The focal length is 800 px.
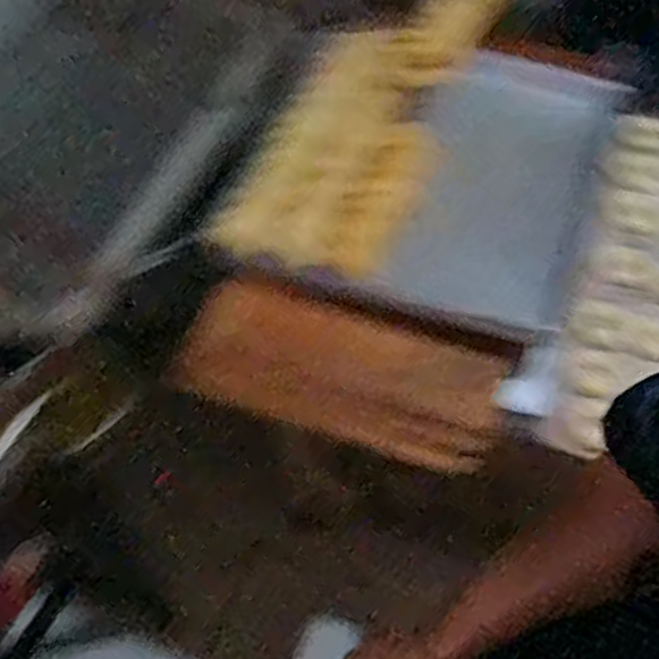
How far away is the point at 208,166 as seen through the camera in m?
1.16

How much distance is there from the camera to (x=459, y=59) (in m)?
1.24

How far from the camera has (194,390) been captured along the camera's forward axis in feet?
3.58

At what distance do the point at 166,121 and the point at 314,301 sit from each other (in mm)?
342

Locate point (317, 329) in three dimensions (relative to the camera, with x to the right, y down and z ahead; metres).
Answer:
(-0.016, 0.000, 1.057)

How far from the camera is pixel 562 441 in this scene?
100.2cm

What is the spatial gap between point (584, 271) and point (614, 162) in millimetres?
209

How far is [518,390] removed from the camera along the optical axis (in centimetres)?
102.1

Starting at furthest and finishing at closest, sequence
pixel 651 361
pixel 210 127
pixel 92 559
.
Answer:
pixel 92 559, pixel 210 127, pixel 651 361

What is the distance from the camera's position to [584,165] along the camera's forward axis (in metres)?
1.21

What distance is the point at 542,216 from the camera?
1190 mm

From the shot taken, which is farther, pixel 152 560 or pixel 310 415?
pixel 152 560

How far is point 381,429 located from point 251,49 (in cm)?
57.9

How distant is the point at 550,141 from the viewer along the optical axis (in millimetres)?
1227

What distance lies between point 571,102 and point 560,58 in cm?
21.3

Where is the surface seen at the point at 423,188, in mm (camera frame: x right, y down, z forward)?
(143, -214, 1204)

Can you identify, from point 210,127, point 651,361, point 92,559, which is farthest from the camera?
point 92,559

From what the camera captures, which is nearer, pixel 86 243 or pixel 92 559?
pixel 86 243

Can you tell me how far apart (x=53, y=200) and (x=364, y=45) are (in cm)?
51.4

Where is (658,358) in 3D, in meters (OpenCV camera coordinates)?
(0.433, 0.039, 1.042)

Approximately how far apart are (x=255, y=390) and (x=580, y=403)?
42.3 centimetres

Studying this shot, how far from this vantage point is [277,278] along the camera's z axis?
1.07m

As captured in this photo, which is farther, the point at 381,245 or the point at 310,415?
the point at 381,245
